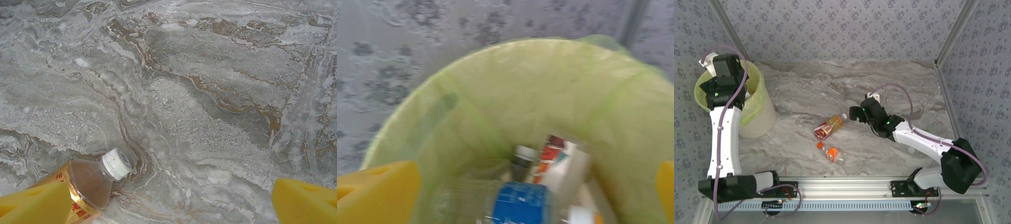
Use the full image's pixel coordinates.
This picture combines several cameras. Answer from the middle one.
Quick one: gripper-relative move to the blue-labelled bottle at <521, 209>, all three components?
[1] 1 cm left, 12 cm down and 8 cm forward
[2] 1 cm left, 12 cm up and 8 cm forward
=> 1
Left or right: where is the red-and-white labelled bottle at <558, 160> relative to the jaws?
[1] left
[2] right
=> 2
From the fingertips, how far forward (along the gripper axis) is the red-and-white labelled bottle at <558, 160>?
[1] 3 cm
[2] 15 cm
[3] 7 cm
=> 2
